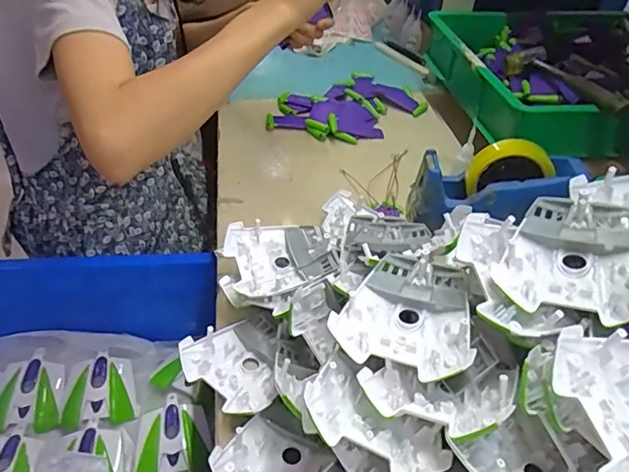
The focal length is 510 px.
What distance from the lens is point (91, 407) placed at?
2.134 feet

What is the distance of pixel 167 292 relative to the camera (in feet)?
2.300

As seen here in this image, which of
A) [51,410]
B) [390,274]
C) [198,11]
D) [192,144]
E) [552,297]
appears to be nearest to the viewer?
[552,297]

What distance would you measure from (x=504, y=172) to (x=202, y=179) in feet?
1.883

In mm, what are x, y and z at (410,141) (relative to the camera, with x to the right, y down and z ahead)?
(151, -150, 810)

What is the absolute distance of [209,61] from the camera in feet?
1.560

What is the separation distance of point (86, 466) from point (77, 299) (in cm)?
22.1

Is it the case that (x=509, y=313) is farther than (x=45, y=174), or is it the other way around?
(x=45, y=174)

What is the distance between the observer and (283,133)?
32.34 inches

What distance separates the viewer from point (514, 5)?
890mm

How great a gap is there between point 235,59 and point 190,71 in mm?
49

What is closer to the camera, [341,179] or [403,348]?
[403,348]

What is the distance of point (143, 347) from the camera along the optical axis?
0.725 metres

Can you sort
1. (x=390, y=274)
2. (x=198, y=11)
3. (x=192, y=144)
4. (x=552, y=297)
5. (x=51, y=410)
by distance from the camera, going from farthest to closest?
1. (x=192, y=144)
2. (x=198, y=11)
3. (x=51, y=410)
4. (x=390, y=274)
5. (x=552, y=297)

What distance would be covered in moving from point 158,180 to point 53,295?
0.214 metres

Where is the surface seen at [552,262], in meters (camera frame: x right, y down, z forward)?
(0.176, 0.019, 0.380)

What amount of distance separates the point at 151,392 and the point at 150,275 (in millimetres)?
165

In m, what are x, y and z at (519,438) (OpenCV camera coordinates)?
(0.138, 0.137, 0.347)

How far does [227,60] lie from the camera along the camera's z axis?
19.19 inches

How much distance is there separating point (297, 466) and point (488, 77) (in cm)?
53.8

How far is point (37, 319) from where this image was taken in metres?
0.707

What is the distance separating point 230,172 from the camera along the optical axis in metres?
0.731
